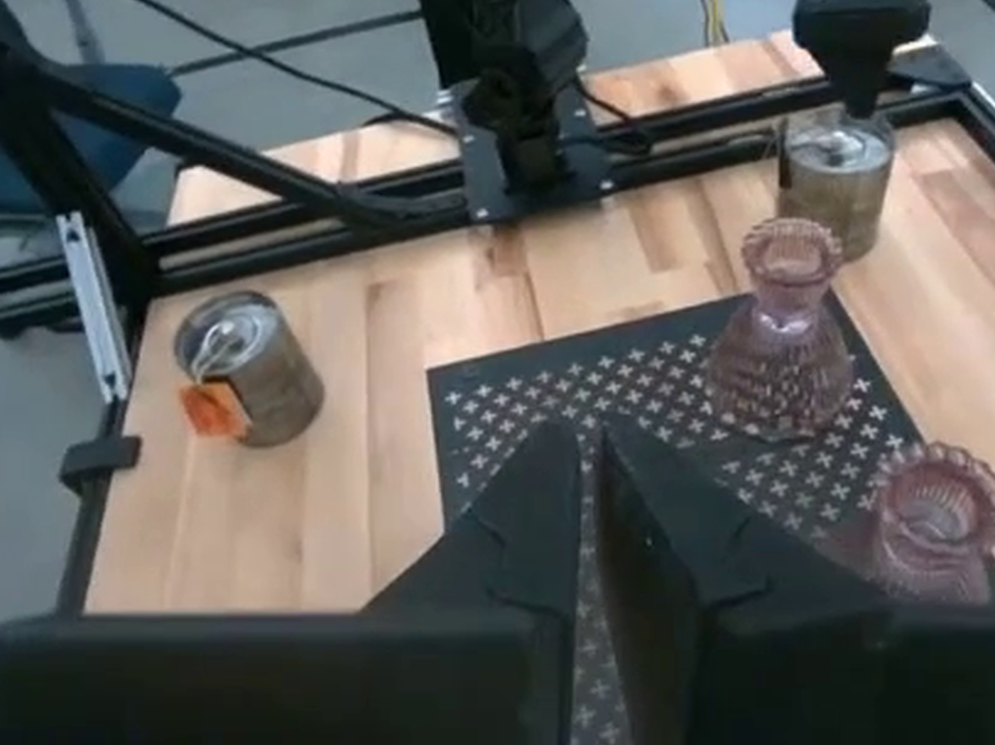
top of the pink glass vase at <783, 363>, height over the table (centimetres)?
About 22.6 centimetres

